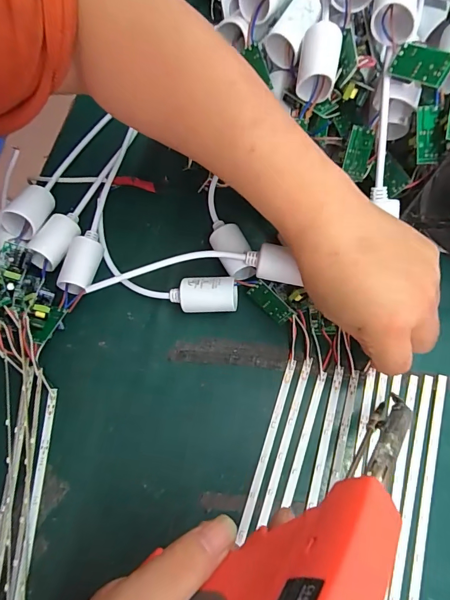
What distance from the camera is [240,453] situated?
0.915 ft

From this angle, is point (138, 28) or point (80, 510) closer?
point (138, 28)

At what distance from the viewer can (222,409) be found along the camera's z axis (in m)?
0.292

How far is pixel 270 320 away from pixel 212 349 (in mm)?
53

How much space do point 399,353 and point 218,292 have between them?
133mm

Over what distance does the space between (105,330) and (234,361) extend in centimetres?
11.0

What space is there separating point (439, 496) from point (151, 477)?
20.6 centimetres

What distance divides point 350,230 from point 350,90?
0.128m

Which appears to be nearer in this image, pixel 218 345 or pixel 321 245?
pixel 321 245

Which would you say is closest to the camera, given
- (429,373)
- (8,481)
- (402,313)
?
(402,313)

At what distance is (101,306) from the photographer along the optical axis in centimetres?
32.1

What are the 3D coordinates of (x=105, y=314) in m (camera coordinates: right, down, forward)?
(-0.100, 0.012, 0.320)

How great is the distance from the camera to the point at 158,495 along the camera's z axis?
27.0 cm

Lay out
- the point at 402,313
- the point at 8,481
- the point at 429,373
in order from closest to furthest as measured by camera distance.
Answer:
the point at 402,313
the point at 8,481
the point at 429,373

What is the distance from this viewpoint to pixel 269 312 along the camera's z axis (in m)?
0.310

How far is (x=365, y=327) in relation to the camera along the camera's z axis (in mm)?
228

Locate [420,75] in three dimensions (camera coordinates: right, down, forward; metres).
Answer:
(0.127, -0.146, 0.247)

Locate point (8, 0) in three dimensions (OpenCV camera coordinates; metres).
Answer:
(-0.119, -0.165, 0.209)

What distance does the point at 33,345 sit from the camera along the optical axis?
0.289 m

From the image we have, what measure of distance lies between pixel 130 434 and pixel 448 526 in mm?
234

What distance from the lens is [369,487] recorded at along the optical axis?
0.174 metres

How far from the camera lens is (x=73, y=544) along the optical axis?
26.0 centimetres

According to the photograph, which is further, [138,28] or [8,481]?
[8,481]
